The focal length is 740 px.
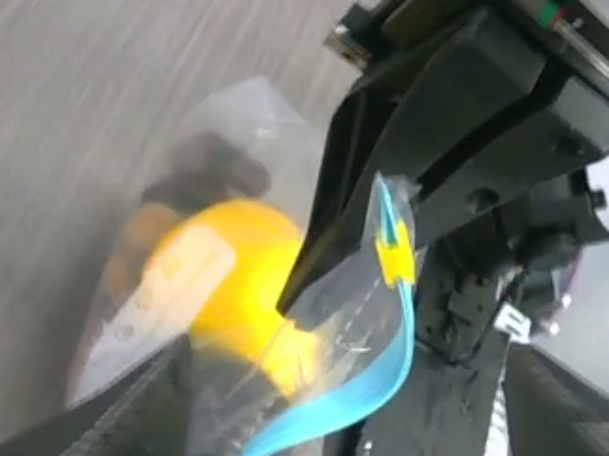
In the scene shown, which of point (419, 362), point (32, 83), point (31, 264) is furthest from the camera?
point (419, 362)

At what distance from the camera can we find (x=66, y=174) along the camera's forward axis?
47.0 centimetres

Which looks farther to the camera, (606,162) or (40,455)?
(606,162)

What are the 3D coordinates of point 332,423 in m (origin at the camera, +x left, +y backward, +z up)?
(-0.009, -0.219, -0.058)

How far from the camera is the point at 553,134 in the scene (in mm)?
187

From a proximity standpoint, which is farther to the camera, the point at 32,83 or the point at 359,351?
the point at 32,83

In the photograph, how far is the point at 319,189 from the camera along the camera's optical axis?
26.1 centimetres

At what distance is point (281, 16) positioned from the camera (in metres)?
0.600

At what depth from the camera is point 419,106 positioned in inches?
7.80

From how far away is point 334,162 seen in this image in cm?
26.1

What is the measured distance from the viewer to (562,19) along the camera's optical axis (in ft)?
0.594

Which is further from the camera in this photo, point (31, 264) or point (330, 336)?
point (31, 264)

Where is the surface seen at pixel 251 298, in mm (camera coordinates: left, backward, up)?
(20, -286, -27)

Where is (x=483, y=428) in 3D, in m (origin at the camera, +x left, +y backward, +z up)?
(-0.137, -0.553, -0.154)

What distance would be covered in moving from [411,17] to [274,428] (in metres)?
0.126

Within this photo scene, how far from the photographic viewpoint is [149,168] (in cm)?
49.9

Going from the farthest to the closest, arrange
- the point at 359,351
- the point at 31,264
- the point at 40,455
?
1. the point at 31,264
2. the point at 359,351
3. the point at 40,455

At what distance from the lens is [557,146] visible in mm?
191

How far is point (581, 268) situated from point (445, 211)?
0.503m

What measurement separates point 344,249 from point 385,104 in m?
0.050

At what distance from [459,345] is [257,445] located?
0.364m

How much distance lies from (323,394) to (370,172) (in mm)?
69
